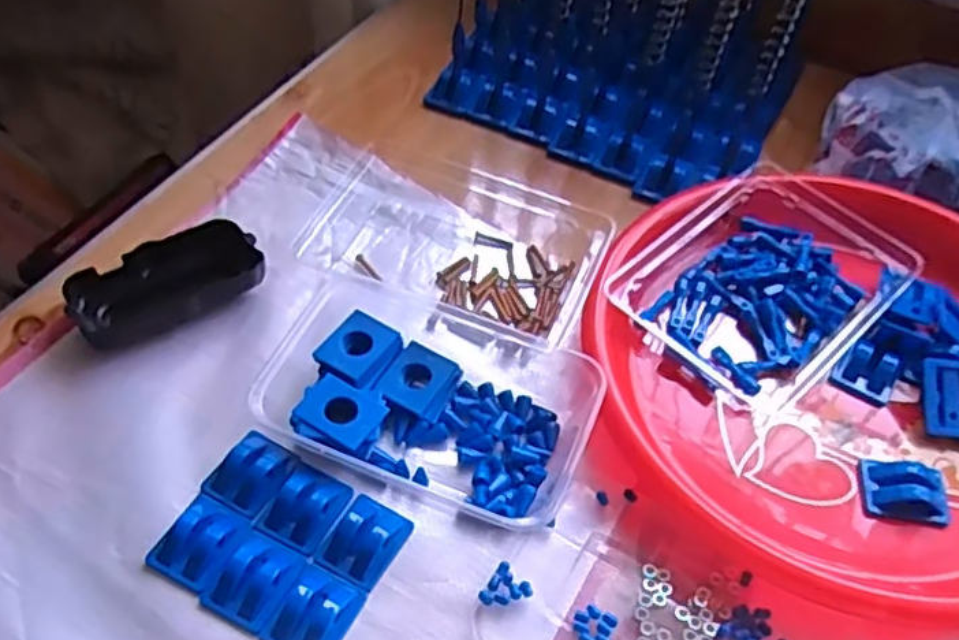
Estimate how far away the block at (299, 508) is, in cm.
41.1
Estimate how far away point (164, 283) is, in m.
0.464
